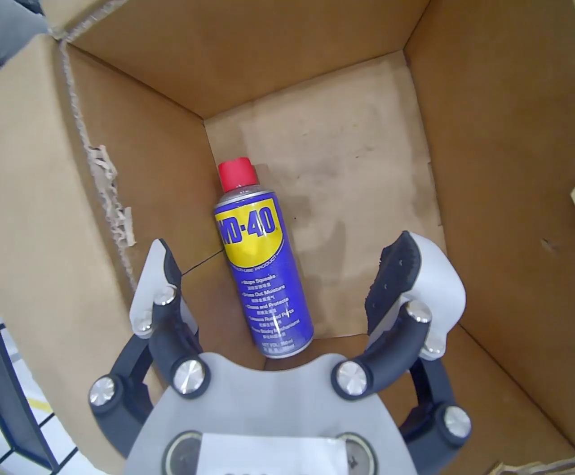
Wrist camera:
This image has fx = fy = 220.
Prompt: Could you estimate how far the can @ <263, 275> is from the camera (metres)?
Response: 0.194 m.

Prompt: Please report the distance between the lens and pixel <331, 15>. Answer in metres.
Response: 0.134 m.

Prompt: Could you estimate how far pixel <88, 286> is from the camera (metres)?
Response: 0.111 m.

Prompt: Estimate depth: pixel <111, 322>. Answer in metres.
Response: 0.113 m.

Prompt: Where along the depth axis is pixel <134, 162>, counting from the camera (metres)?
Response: 0.134 m.

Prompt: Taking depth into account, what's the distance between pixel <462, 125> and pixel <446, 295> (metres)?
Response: 0.145 m.

